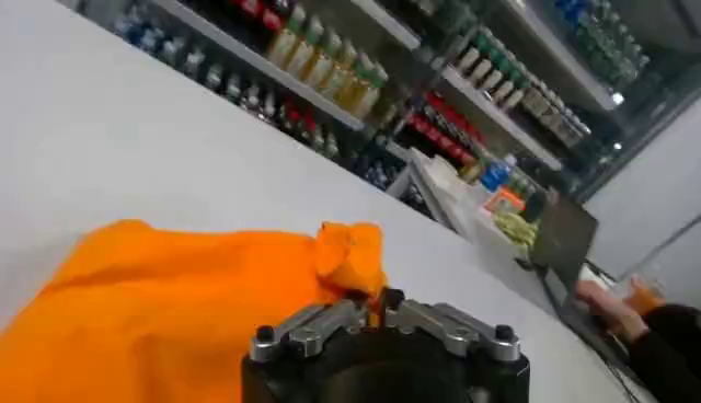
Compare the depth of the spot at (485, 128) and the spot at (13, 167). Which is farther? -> It would be the spot at (485, 128).
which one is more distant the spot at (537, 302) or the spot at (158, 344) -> the spot at (537, 302)
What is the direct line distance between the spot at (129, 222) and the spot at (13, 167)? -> It's about 0.091 metres.
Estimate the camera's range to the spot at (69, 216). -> It's roughly 0.259 metres from the lens.
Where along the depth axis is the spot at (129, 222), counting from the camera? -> Its depth is about 0.268 metres.
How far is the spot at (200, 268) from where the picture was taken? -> Around 0.276 metres.
